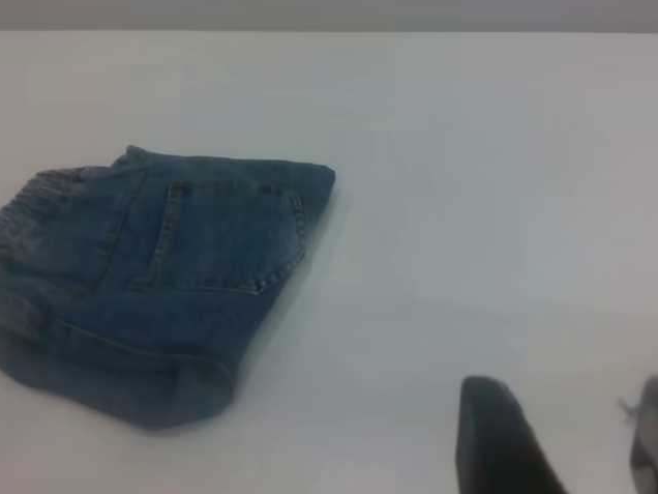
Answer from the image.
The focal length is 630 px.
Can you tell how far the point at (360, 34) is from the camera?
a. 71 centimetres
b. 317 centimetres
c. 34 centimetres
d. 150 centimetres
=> a
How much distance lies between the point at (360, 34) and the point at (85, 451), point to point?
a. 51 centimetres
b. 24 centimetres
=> a
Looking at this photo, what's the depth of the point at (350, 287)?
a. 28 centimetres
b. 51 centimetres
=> b
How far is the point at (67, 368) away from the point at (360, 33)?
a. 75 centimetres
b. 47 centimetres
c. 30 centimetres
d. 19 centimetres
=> b
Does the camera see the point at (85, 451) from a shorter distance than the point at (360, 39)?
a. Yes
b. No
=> a
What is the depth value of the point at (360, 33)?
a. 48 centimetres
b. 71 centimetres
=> b
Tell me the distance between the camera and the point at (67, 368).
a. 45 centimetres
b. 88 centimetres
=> a
